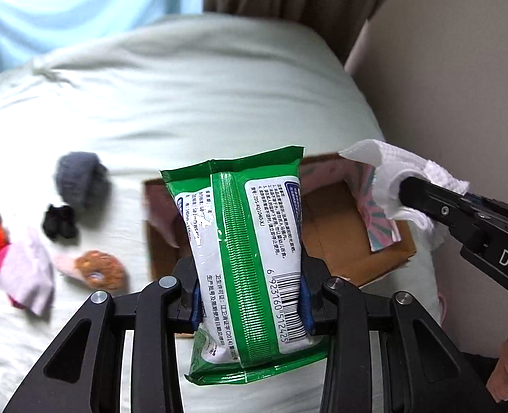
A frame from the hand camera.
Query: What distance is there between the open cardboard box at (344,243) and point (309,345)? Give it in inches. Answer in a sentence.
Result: It's about 11.7 in.
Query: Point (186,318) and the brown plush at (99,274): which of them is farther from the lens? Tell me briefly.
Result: Farther: the brown plush at (99,274)
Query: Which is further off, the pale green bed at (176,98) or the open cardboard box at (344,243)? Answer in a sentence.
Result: The pale green bed is further away.
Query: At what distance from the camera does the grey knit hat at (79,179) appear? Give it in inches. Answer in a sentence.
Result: It's 10.3 in away.
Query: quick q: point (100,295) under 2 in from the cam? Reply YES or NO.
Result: NO
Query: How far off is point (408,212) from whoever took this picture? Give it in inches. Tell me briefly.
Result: Roughly 4.6 in.
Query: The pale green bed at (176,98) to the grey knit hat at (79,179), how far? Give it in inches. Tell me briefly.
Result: Around 9.6 in, point to point.
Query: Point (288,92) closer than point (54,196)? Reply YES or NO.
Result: NO
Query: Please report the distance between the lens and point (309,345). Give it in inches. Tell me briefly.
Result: 2.9 in or so.
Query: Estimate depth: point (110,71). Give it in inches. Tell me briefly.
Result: Maybe 15.9 in.
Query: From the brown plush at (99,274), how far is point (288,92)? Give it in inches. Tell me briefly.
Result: Roughly 18.6 in.
